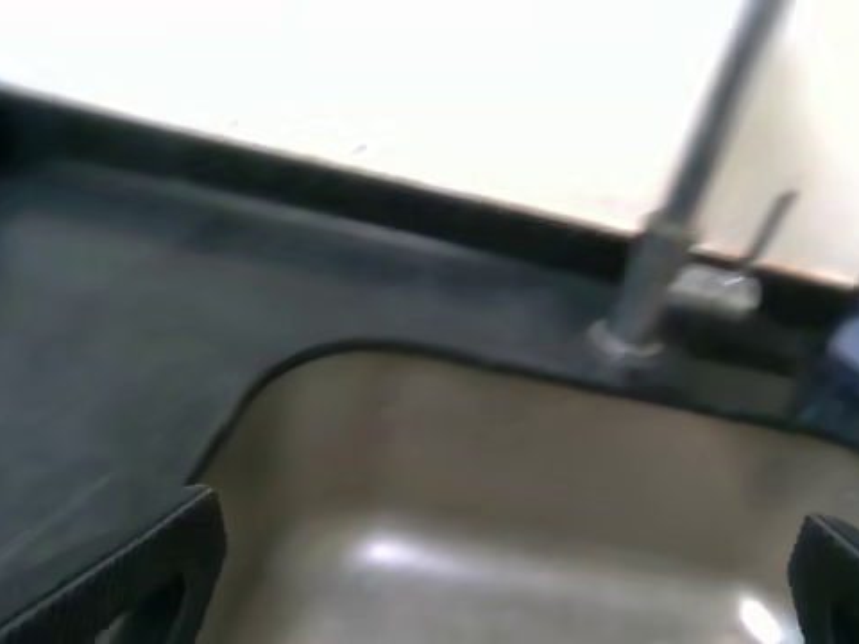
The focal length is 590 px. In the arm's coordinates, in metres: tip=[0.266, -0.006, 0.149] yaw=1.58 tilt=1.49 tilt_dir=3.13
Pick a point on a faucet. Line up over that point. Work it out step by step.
Faucet: at (698, 161)
Spot straight below the gripper: below the image
Offset right in the image ≈ 0.113 m
Offset up in the image ≈ 0.289 m
Image right, in the arm's axes = (cos(yaw), sin(yaw)) = (cos(1.58), sin(1.58)) = (-0.009, 1.000)
Image up, in the arm's axes = (-sin(yaw), cos(yaw)) = (-1.000, -0.009)
Move = offset right × image right + offset up × image up = 0.113 × (-0.009, 1.000) + 0.289 × (-1.000, -0.009) = (-0.290, 0.110) m
Goal = tip + move = (0.266, -0.006) + (-0.290, 0.110) = (-0.024, 0.104) m
Distance to move = √((-0.290)² + 0.110²) = 0.310 m
Lined up before the move (within 0.02 m)? 0.310 ≥ 0.02, so no
